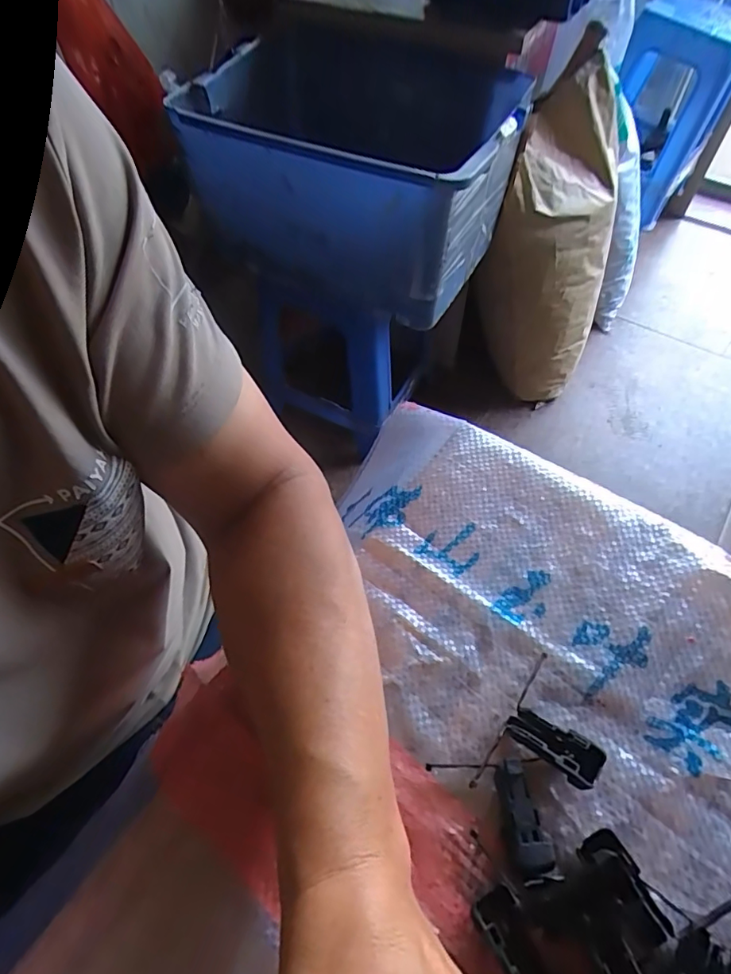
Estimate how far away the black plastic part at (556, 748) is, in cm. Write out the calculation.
Opposite edges: (512, 715), (596, 779)
Real size: about 5.5 cm
Size in the image = sqrt((596 - 512)^2 + (779 - 715)^2) = 106 px
Focal length: about 510 px
Depth = focal length * real size / size in the image = 510 * 5.5 / 106 = 26.5 cm
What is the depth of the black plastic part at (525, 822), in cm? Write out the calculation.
Opposite edges: (497, 767), (542, 878)
Real size: about 5.9 cm
Size in the image = sqrt((542 - 497)^2 + (878 - 767)^2) = 120 px
Depth = focal length * real size / size in the image = 510 * 5.9 / 120 = 25.1 cm
